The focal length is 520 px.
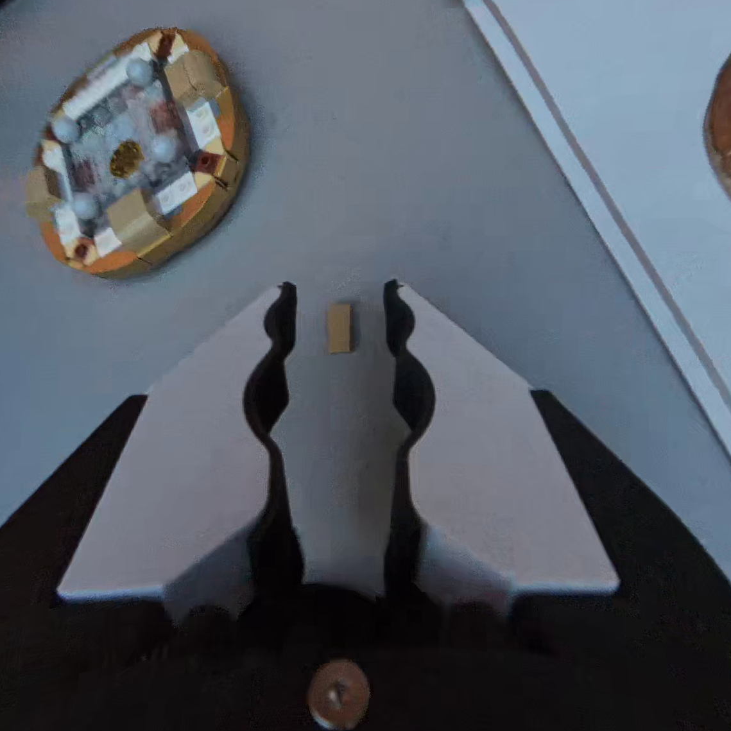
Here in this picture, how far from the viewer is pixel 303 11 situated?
196 millimetres

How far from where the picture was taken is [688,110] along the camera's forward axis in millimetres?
142

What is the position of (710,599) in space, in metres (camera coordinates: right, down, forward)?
(0.041, 0.028, 0.066)

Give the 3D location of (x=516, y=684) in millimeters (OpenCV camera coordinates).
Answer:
(15, 31, 53)

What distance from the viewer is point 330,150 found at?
18.3 centimetres

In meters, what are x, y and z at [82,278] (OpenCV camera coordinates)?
(-0.124, -0.039, 0.218)

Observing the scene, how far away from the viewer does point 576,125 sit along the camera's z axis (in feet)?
0.50

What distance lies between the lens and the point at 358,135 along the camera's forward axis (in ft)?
0.59

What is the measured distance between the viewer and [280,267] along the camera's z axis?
0.604 feet

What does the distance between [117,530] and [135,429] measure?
0.79 inches

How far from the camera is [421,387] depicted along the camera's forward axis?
0.10 m

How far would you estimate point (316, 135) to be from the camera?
0.611 feet

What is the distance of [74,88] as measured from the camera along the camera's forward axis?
213 millimetres
